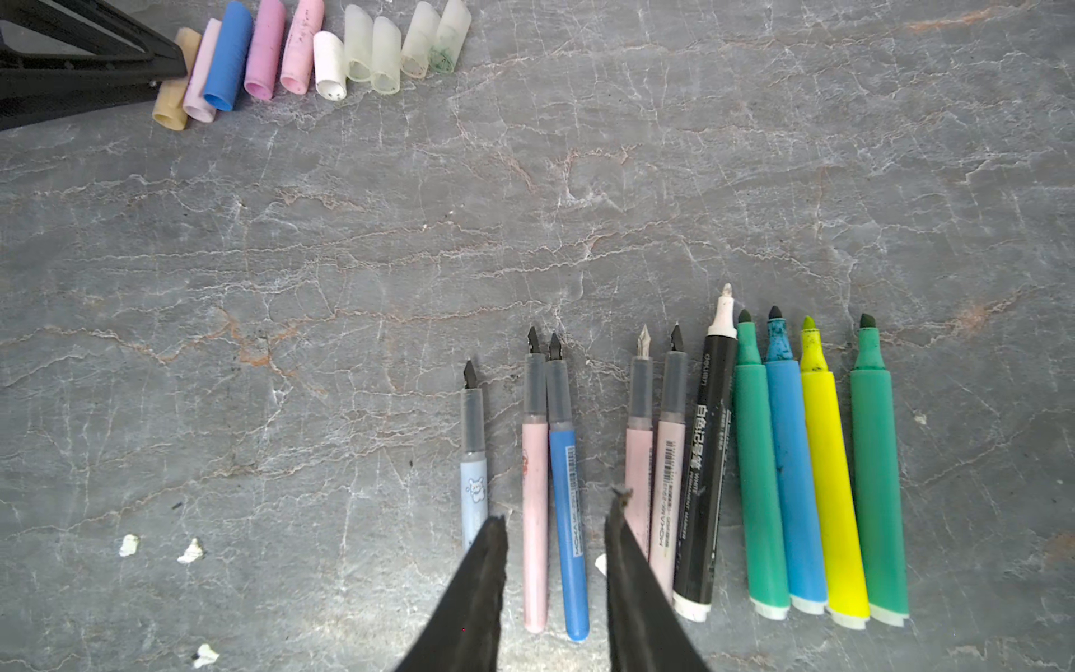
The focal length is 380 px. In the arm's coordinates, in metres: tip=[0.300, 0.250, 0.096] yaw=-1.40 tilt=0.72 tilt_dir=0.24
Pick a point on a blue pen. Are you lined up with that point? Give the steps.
Blue pen: at (567, 494)
Where the gripper would land if lowered vertically: (557, 489)
Gap right in the image ≈ 0.004 m
Gap up in the image ≈ -0.002 m
Image right, in the arm's axes = (cos(yaw), sin(yaw)) = (cos(-1.40), sin(-1.40)) = (0.170, -0.985)
Image up, in the arm's axes = (-sin(yaw), cos(yaw)) = (0.985, 0.170)
Move = gap right × image right + gap up × image up = 0.004 × (0.170, -0.985) + (-0.002) × (0.985, 0.170) = (-0.001, -0.004) m
Goal = tip + move = (0.300, 0.250) + (-0.001, -0.004) = (0.299, 0.246) m
Length of the move = √((-0.001)² + (-0.004)²) = 0.004 m
Lined up (within 0.02 m)? 0.004 < 0.02, so yes
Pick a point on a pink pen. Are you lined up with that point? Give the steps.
Pink pen: at (533, 494)
Where the gripper would land if lowered vertically: (557, 489)
Gap right in the image ≈ -0.011 m
Gap up in the image ≈ -0.002 m
Image right, in the arm's axes = (cos(yaw), sin(yaw)) = (cos(-1.40), sin(-1.40)) = (0.170, -0.985)
Image up, in the arm's axes = (-sin(yaw), cos(yaw)) = (0.985, 0.170)
Move = gap right × image right + gap up × image up = -0.011 × (0.170, -0.985) + (-0.002) × (0.985, 0.170) = (-0.004, 0.010) m
Goal = tip + move = (0.300, 0.250) + (-0.004, 0.010) = (0.296, 0.260) m
Length of the move = √((-0.004)² + 0.010²) = 0.011 m
Lined up (within 0.02 m)? 0.011 < 0.02, so yes
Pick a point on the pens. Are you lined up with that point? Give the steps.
Pens: at (707, 465)
Where the gripper would land if lowered vertically: (557, 489)
Gap right in the image ≈ 0.066 m
Gap up in the image ≈ 0.010 m
Image right, in the arm's axes = (cos(yaw), sin(yaw)) = (cos(-1.40), sin(-1.40)) = (0.170, -0.985)
Image up, in the arm's axes = (-sin(yaw), cos(yaw)) = (0.985, 0.170)
Move = gap right × image right + gap up × image up = 0.066 × (0.170, -0.985) + 0.010 × (0.985, 0.170) = (0.021, -0.063) m
Goal = tip + move = (0.300, 0.250) + (0.021, -0.063) = (0.321, 0.187) m
Length of the move = √(0.021² + (-0.063)²) = 0.066 m
Lined up (within 0.02 m)? 0.066 ≥ 0.02, so no
